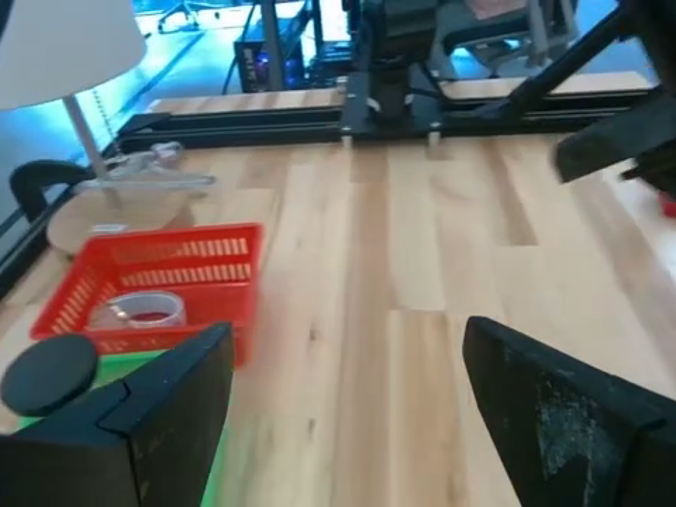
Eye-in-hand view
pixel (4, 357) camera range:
0.354 m
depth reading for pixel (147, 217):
0.435 m
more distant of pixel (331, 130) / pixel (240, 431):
Pixel (331, 130)
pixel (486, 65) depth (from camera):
2.265 m
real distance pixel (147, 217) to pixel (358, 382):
0.263 m
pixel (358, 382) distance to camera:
0.317 m
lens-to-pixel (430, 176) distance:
0.517 m
